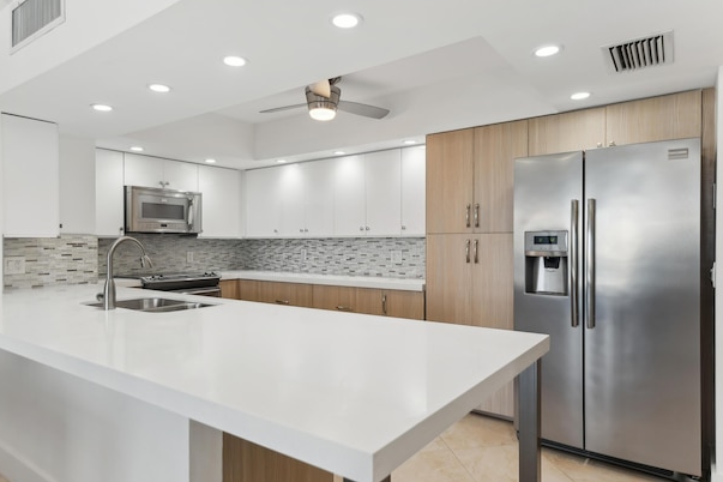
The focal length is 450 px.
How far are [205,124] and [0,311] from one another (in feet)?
8.63

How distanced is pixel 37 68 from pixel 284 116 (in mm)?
2441

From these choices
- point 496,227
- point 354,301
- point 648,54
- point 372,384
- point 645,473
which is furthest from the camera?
point 354,301

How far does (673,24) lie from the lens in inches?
70.7

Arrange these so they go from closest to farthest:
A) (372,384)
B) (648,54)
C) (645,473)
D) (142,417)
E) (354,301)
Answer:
(372,384) < (142,417) < (648,54) < (645,473) < (354,301)

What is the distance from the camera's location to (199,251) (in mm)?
5216

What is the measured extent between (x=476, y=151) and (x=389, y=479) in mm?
2760

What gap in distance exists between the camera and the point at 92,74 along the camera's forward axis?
2.23 m

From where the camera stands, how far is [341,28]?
1.75 metres

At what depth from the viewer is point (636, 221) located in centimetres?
246

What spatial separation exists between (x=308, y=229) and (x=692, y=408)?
11.2 feet

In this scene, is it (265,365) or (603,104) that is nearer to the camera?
(265,365)

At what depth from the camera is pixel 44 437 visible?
2.15m

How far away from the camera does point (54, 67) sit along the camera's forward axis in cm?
214

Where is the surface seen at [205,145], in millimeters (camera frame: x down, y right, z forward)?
(-916, -1500, 4341)

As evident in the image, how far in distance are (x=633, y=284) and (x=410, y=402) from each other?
2056mm

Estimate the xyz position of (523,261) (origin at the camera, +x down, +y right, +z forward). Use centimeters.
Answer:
(13, 101, 284)

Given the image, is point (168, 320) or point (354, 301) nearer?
point (168, 320)

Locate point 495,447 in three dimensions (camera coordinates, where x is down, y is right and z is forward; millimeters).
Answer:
(1290, 836, 2816)

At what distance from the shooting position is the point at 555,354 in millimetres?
2697

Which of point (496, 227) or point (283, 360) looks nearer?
point (283, 360)

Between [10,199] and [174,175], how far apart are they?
6.06 ft

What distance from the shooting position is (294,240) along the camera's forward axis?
17.3 feet
